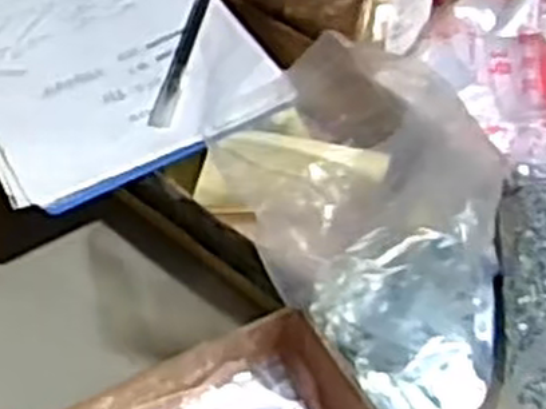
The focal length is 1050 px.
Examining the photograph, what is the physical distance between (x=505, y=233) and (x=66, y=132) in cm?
32.3

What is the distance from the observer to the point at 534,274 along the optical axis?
73.7 centimetres

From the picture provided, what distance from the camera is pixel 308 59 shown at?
672 millimetres

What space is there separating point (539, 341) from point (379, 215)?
0.450ft

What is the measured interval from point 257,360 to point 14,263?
198 millimetres

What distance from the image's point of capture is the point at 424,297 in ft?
2.40

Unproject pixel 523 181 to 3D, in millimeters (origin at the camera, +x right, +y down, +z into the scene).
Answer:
(185, -18, 787)

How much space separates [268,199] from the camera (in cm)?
66.9

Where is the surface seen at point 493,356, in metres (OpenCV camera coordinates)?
(0.150, 0.103, 0.729)

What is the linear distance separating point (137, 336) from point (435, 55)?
345 millimetres

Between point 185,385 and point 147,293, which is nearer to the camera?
point 185,385

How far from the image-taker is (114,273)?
75.8 cm

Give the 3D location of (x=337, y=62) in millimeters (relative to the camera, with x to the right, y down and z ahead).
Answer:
(40, -89, 653)

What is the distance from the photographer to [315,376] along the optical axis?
2.213ft

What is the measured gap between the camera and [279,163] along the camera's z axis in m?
0.70

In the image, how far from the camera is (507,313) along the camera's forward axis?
739mm

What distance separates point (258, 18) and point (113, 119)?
0.530 ft

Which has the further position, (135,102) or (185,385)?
(135,102)

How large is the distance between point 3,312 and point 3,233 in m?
0.07

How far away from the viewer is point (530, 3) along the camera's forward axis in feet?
3.00
